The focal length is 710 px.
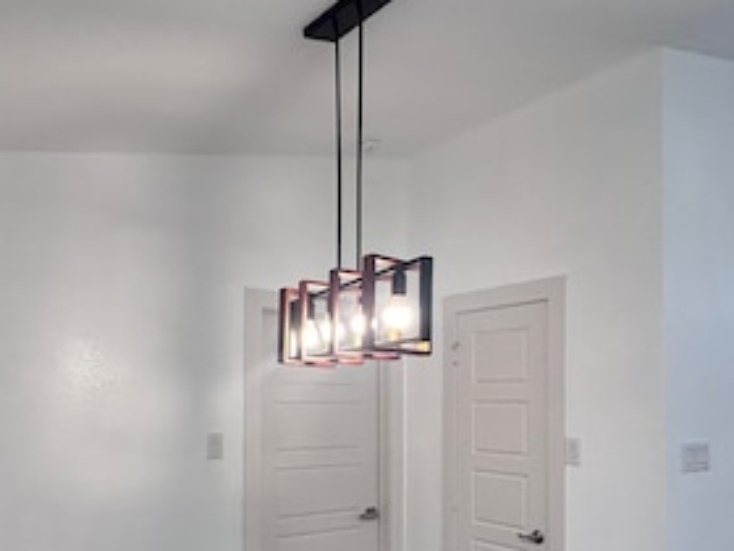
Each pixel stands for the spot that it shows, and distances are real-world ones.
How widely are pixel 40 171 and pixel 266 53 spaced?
4.24ft

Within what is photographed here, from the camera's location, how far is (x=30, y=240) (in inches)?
127

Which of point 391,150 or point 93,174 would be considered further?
point 391,150

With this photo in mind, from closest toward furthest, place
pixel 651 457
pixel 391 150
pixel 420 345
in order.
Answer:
1. pixel 420 345
2. pixel 651 457
3. pixel 391 150

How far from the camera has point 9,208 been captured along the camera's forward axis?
3218 mm

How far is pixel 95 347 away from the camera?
329cm

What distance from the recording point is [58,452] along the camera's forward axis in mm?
3123

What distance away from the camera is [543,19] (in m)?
2.74

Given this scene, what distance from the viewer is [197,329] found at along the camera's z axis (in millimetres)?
3570

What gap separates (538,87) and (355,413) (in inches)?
77.8

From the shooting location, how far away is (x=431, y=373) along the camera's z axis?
407 cm

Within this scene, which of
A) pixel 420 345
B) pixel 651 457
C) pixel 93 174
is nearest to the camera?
pixel 420 345

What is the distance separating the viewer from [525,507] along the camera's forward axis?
3.39 m

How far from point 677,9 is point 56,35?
211cm

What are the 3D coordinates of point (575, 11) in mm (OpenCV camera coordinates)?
(735, -899, 2699)

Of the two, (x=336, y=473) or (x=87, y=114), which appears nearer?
(x=87, y=114)

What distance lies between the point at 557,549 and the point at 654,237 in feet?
4.81

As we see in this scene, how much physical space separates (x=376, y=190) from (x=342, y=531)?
6.55ft

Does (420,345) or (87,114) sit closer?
(420,345)

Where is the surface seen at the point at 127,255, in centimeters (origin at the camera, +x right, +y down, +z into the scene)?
(-113, -7, 344)

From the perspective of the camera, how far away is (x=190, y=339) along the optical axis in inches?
139

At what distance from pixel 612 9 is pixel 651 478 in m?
1.80

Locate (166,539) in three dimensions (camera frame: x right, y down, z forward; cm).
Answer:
(-97, 128, 330)
